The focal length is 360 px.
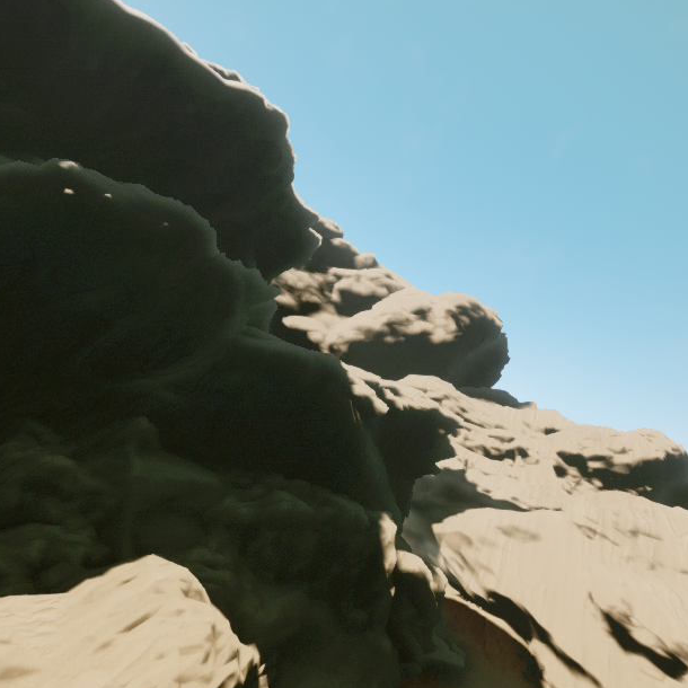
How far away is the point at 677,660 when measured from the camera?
26.3 meters

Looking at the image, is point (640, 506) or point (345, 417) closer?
point (345, 417)

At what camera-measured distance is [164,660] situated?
29.0ft

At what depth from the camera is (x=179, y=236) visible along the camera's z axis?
2107 centimetres

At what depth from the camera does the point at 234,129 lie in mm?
36377

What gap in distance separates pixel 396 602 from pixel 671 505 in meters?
55.9

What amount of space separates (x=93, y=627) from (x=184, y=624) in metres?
2.27

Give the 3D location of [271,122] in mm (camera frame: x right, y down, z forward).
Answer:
(-8587, -26220, 42304)

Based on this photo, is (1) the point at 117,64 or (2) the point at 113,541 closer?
(2) the point at 113,541

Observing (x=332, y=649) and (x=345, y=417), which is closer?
(x=332, y=649)

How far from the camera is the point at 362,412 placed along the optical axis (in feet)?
99.8

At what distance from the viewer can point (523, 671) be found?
3089 cm

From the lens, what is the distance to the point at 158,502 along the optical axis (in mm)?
16043

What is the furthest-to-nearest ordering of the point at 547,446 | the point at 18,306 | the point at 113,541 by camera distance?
the point at 547,446, the point at 18,306, the point at 113,541

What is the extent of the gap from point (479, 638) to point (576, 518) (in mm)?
16422

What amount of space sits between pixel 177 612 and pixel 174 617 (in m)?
0.16

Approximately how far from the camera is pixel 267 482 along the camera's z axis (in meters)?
23.0

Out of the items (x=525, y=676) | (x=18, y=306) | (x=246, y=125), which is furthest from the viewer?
(x=246, y=125)

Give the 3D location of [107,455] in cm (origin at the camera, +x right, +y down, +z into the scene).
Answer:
(-1108, 519, 1717)

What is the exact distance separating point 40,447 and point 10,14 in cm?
3431

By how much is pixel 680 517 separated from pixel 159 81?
69.8 m

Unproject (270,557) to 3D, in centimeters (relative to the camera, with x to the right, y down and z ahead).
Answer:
(-348, 1005, 1722)

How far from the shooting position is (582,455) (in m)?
53.1
